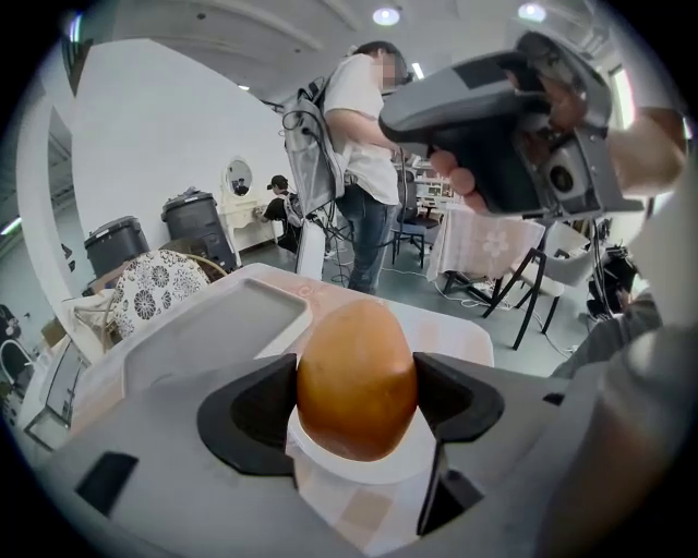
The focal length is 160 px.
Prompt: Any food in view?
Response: yes

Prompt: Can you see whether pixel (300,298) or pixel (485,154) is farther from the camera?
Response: pixel (300,298)

